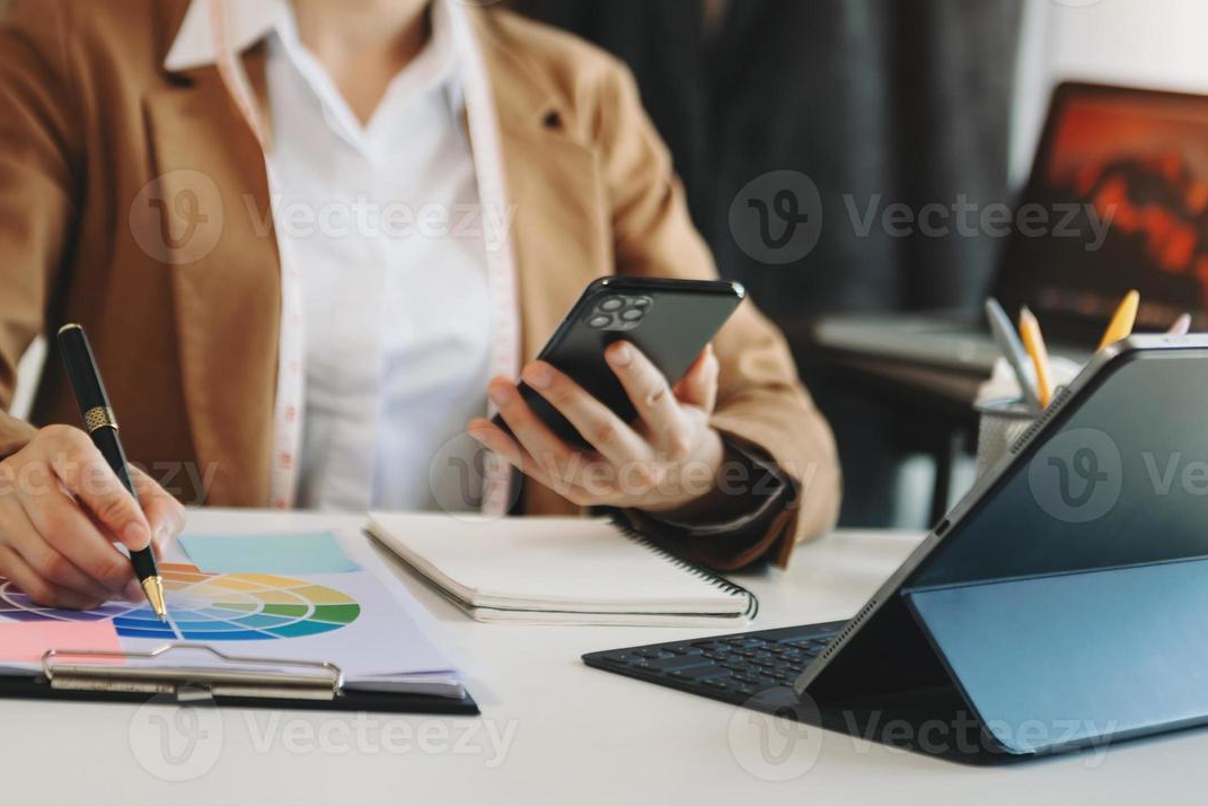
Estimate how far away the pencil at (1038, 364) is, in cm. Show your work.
Opposite edges: (1024, 307), (1049, 403)
Actual span across the view ~ 6.3 cm
Span in pixels = sqrt((1049 - 1024)**2 + (403 - 307)**2) = 99 px
Focal length ~ 1600 px
Distance from the camera = focal length * actual span / span in pixels = 1600 * 6.3 / 99 = 101.8 cm
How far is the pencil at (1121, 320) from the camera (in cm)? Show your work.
Opposite edges: (1131, 290), (1104, 350)
Actual span across the view ~ 4.3 cm
Span in pixels = sqrt((1131 - 1104)**2 + (350 - 290)**2) = 66 px
Distance from the camera = focal length * actual span / span in pixels = 1600 * 4.3 / 66 = 104.2 cm
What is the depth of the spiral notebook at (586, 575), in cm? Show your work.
Opposite edges: (366, 524), (757, 609)
Actual span across the view ~ 23.1 cm
Span in pixels = sqrt((757 - 366)**2 + (609 - 524)**2) = 400 px
Distance from the camera = focal length * actual span / span in pixels = 1600 * 23.1 / 400 = 92.4 cm
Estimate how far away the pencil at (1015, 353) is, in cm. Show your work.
Opposite edges: (988, 299), (1039, 406)
Actual span across the view ~ 7.6 cm
Span in pixels = sqrt((1039 - 988)**2 + (406 - 299)**2) = 119 px
Distance from the camera = focal length * actual span / span in pixels = 1600 * 7.6 / 119 = 102.2 cm
